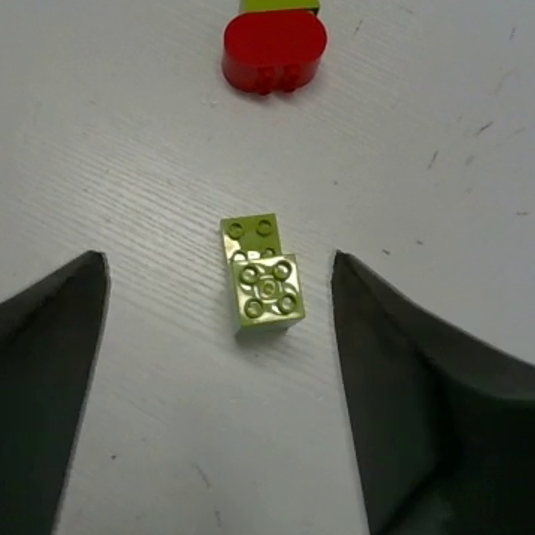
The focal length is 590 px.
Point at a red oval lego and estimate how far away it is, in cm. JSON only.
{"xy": [274, 47], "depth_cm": 35.2}
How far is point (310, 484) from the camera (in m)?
0.307
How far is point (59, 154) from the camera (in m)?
0.354
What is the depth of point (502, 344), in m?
0.338
